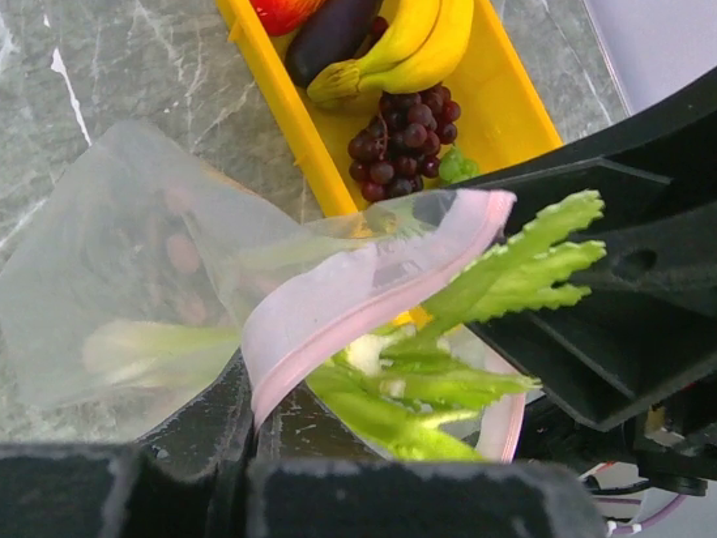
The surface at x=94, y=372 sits forty centimetres from the camera.
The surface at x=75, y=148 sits forty-three centimetres from the camera.
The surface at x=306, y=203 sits fifty centimetres from the camera.
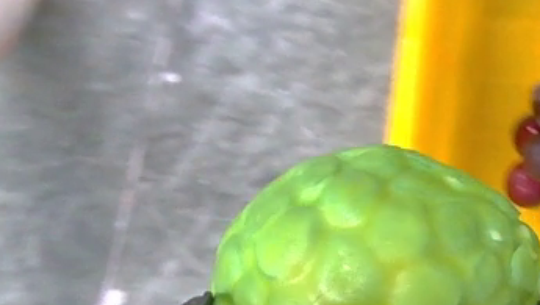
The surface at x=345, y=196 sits thirteen centimetres from the camera.
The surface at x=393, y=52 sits thirty-four centimetres from the camera.
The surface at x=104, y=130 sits forty-one centimetres from the camera.
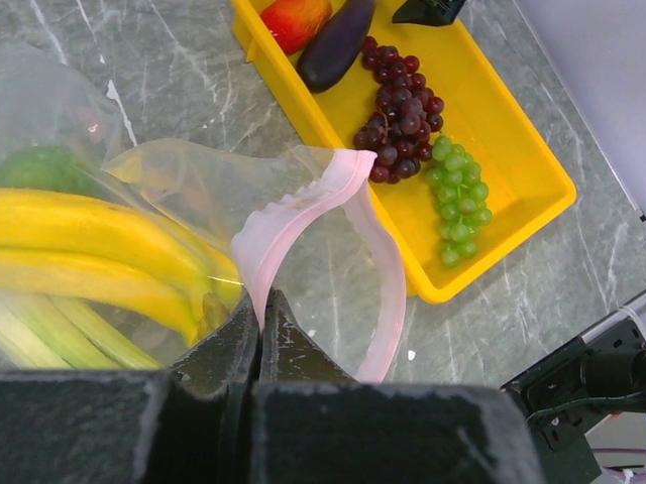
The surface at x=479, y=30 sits sixty-three centimetres from the camera.
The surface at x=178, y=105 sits forty-two centimetres from the camera.
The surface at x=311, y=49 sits forty-six centimetres from the camera.
